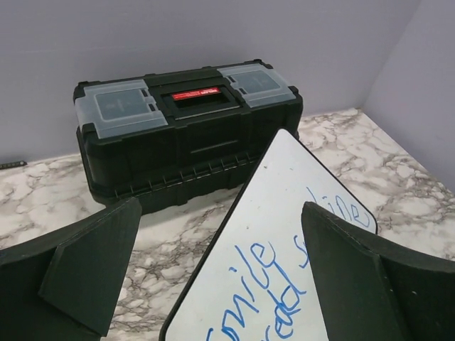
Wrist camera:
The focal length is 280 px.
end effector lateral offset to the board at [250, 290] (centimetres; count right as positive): +3.3
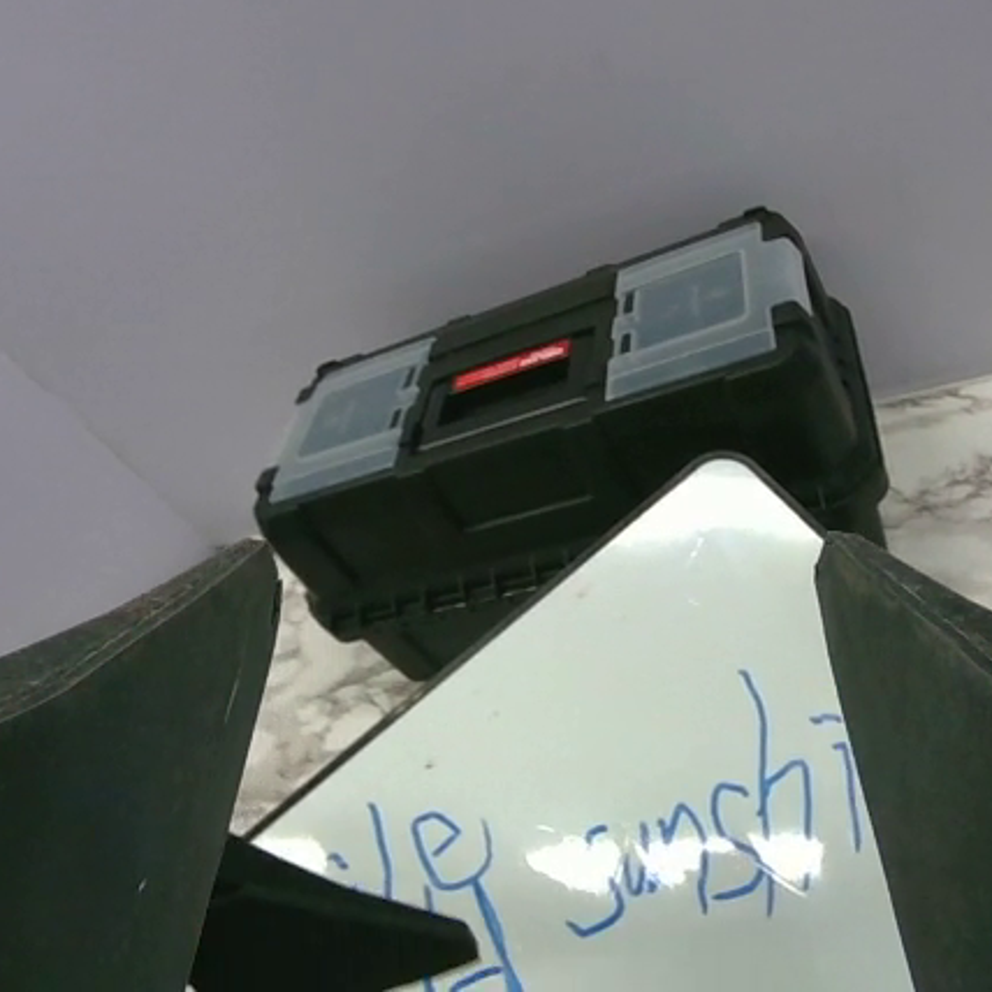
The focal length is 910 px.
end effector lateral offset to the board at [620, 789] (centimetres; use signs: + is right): +2.5
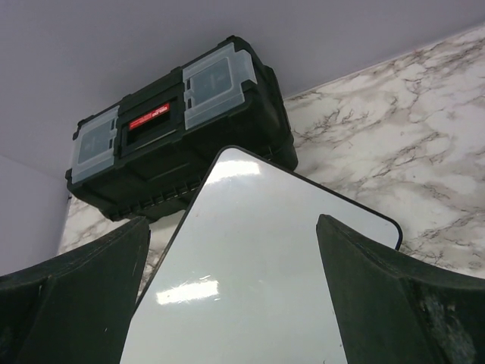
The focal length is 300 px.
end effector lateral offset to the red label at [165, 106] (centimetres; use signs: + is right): -12.6
